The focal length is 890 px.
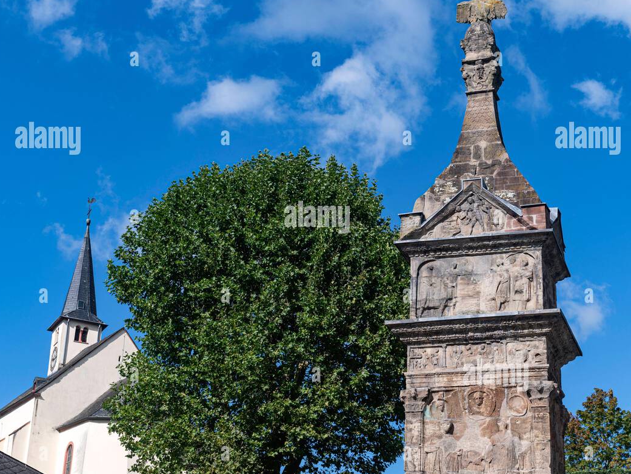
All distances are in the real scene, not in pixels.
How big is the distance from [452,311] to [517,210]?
206 cm

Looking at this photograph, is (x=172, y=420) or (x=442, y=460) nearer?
(x=442, y=460)

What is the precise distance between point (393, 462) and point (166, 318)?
7808 millimetres

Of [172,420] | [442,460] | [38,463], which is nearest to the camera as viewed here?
[442,460]

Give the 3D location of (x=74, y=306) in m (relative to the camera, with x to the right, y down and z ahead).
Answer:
(-19.85, 5.70, 73.23)

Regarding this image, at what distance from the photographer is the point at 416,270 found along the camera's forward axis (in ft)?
51.9

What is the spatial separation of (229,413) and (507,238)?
37.7ft

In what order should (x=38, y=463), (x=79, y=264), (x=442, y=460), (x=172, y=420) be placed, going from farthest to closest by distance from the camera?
1. (x=79, y=264)
2. (x=38, y=463)
3. (x=172, y=420)
4. (x=442, y=460)

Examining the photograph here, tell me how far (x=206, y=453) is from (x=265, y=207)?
726cm

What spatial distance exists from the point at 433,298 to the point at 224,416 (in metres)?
10.00

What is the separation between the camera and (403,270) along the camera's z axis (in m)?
24.8

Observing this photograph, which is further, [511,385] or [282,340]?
[282,340]

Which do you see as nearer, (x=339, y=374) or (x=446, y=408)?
(x=446, y=408)

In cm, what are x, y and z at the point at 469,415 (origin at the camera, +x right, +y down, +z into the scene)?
(252, 292, 1452)

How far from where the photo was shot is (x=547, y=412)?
14076 millimetres

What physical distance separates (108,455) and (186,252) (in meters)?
23.6

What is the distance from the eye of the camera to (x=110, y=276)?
27297mm

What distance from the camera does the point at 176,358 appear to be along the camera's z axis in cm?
2585

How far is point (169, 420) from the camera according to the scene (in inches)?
935

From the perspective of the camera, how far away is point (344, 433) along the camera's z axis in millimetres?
24680

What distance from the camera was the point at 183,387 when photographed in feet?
80.8

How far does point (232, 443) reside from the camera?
23076mm

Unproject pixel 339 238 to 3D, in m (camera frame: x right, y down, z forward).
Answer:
(0.67, 0.04, 25.33)
